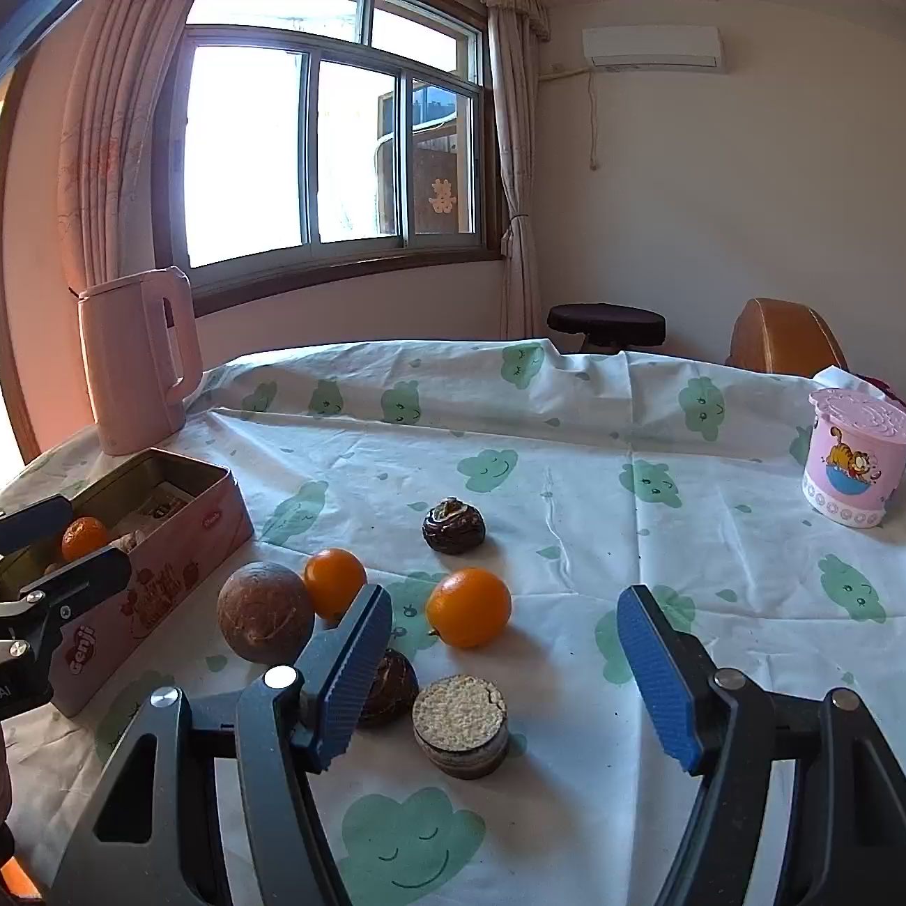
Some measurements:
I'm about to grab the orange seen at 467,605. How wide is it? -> 3.7 cm
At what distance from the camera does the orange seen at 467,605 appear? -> 18.0 cm
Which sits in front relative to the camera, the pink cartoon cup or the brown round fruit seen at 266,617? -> The brown round fruit
